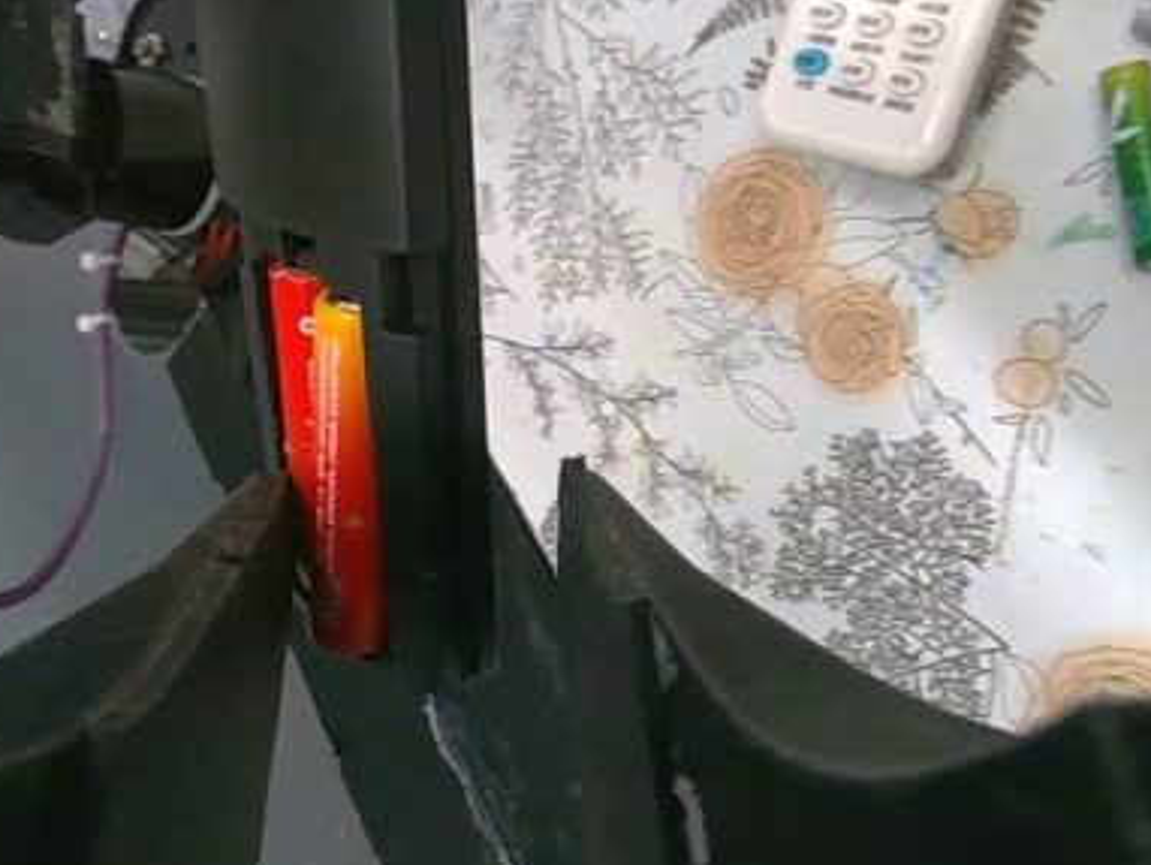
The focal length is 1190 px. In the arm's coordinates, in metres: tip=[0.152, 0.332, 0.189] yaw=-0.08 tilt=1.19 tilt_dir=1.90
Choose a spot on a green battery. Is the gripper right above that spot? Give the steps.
Green battery: at (1131, 91)
Where the gripper would land: (967, 505)
Gap right in the picture ≈ 0.043 m
Gap up in the picture ≈ 0.086 m
Picture right, in the arm's axes = (cos(yaw), sin(yaw)) = (cos(-0.08), sin(-0.08)) = (0.997, -0.080)
Picture up, in the arm's axes = (-sin(yaw), cos(yaw)) = (0.080, 0.997)
Move = gap right × picture right + gap up × picture up = 0.043 × (0.997, -0.080) + 0.086 × (0.080, 0.997) = (0.050, 0.082) m
Target = tip + move = (0.152, 0.332) + (0.050, 0.082) = (0.202, 0.414) m
Length of the move = √(0.050² + 0.082²) = 0.096 m
Lined up (within 0.02 m)? 0.096 ≥ 0.02, so no
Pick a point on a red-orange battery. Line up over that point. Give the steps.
Red-orange battery: at (348, 589)
Where the gripper would land: (967, 505)
Gap right in the picture ≈ 0.005 m, ignoring height (the point only appears left of the landing spot because of the viewpoint)
Gap up in the picture ≈ -0.010 m
Picture right, in the arm's axes = (cos(yaw), sin(yaw)) = (cos(-0.08), sin(-0.08)) = (0.997, -0.080)
Picture up, in the arm's axes = (-sin(yaw), cos(yaw)) = (0.080, 0.997)
Move = gap right × picture right + gap up × picture up = 0.005 × (0.997, -0.080) + (-0.010) × (0.080, 0.997) = (0.004, -0.010) m
Target = tip + move = (0.152, 0.332) + (0.004, -0.010) = (0.156, 0.322) m
Length of the move = √(0.004² + (-0.010)²) = 0.011 m
Lined up already (within 0.02 m)? 0.011 < 0.02, so yes
